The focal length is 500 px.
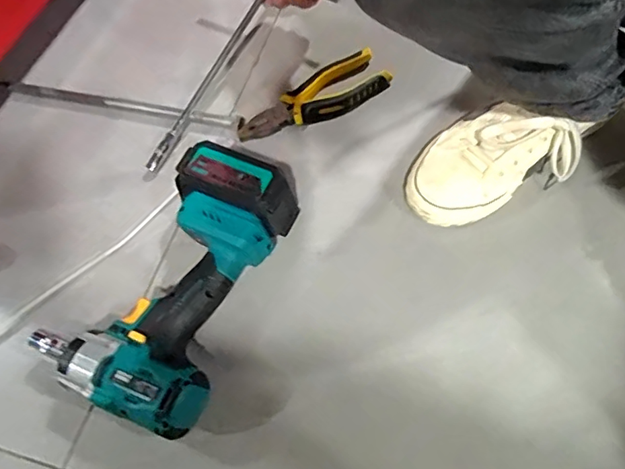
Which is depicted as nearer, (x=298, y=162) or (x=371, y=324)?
(x=371, y=324)

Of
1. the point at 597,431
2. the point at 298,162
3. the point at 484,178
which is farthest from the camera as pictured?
the point at 298,162

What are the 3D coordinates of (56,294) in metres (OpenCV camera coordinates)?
(-0.247, 0.058, 0.516)

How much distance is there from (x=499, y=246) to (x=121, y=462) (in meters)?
0.396

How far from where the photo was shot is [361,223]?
20.53 inches

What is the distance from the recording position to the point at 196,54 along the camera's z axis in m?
0.653

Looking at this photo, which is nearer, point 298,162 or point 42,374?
point 42,374

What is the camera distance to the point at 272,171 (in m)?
0.471

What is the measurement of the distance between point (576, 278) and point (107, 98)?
22.20 inches

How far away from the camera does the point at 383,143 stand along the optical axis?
0.559 meters

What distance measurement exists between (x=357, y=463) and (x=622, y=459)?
21.9cm

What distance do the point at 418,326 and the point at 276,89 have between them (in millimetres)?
330

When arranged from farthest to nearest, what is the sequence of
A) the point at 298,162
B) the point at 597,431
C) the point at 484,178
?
the point at 298,162 → the point at 484,178 → the point at 597,431

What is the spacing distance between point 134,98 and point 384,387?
44.7 centimetres

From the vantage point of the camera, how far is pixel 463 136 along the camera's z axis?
1.633 ft

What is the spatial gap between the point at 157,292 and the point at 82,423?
0.421 feet

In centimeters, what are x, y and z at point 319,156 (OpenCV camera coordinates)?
(0.8, -8.7, 56.2)

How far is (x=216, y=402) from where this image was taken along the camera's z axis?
1.511 feet

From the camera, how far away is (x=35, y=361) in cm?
49.2

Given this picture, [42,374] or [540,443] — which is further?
[42,374]

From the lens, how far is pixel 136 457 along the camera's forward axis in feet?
1.478

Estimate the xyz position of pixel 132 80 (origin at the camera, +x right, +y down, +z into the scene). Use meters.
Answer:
(-0.220, -0.190, 0.639)

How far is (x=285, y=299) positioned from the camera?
0.500 m
